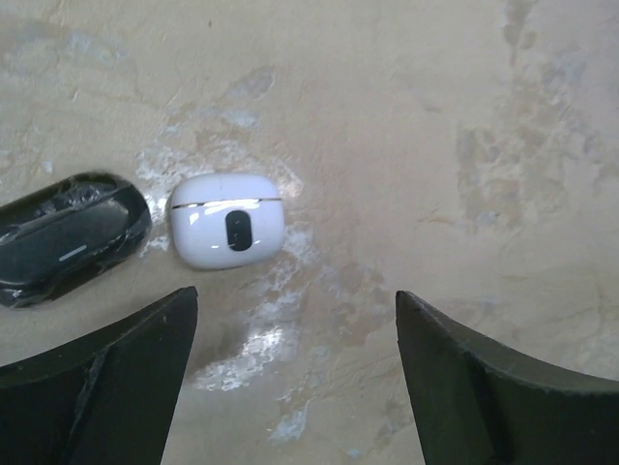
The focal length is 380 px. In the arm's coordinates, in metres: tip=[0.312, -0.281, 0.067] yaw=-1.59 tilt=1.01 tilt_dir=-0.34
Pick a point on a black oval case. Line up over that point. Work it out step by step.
Black oval case: pixel (63, 237)
Spot straight below the gripper: (250, 291)
Gap right in the picture ≈ -0.081 m
Gap up in the picture ≈ 0.022 m
Picture right, in the arm's axes = (cos(yaw), sin(yaw)) = (cos(-1.59), sin(-1.59)) = (-0.019, -1.000)
Picture up, in the arm's axes = (-sin(yaw), cos(yaw)) = (1.000, -0.019)
Move = gap right * picture right + gap up * picture up = -0.081 * (-0.019, -1.000) + 0.022 * (1.000, -0.019) = (0.024, 0.081) m
Target = tip + move = (0.312, -0.281) + (0.024, 0.081) = (0.336, -0.200) m
Distance to move = sqrt(0.024^2 + 0.081^2) = 0.084 m
Lined up to begin with (within 0.02 m)? 0.084 >= 0.02, so no
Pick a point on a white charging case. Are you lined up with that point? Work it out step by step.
White charging case: pixel (227, 221)
Spot straight below the gripper: (250, 291)
Gap right in the picture ≈ -0.019 m
Gap up in the picture ≈ 0.033 m
Picture right, in the arm's axes = (cos(yaw), sin(yaw)) = (cos(-1.59), sin(-1.59)) = (-0.019, -1.000)
Picture up, in the arm's axes = (-sin(yaw), cos(yaw)) = (1.000, -0.019)
Move = gap right * picture right + gap up * picture up = -0.019 * (-0.019, -1.000) + 0.033 * (1.000, -0.019) = (0.033, 0.018) m
Target = tip + move = (0.312, -0.281) + (0.033, 0.018) = (0.345, -0.263) m
Distance to move = sqrt(0.033^2 + 0.018^2) = 0.038 m
Lined up (within 0.02 m)? 0.038 >= 0.02, so no
